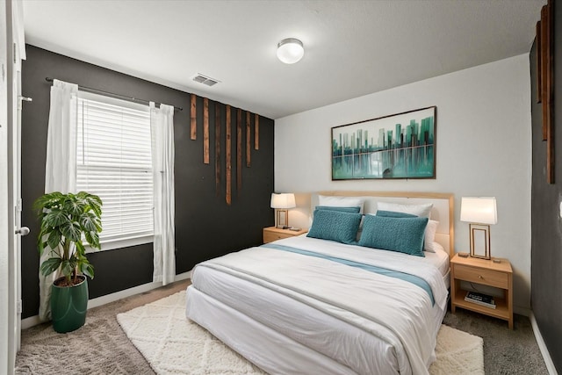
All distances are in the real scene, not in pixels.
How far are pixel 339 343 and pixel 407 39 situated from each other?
241 cm

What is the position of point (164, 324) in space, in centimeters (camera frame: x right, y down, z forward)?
(-105, 124, 234)

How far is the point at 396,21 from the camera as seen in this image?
200cm

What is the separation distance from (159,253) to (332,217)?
7.08 feet

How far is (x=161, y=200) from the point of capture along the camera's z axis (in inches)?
123

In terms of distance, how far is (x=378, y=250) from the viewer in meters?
2.68

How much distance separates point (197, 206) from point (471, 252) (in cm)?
327

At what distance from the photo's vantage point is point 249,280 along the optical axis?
197 cm

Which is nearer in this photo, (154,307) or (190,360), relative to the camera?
(190,360)

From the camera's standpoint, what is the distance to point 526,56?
8.14 feet

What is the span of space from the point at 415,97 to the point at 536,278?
2.17 metres

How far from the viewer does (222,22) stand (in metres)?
2.00

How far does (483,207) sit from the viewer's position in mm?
2453

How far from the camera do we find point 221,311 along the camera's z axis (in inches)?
80.6

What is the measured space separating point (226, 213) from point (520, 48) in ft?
12.5

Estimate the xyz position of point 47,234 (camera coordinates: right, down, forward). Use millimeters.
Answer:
(-1996, 398, 2213)

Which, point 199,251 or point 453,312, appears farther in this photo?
point 199,251

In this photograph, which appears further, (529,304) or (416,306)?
(529,304)

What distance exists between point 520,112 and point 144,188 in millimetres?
4067

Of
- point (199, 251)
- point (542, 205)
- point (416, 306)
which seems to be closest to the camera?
point (416, 306)

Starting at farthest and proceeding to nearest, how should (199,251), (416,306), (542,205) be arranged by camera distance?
(199,251), (542,205), (416,306)

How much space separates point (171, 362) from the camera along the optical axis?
6.07ft

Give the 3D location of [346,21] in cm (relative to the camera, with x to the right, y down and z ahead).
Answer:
(51, -129, 201)
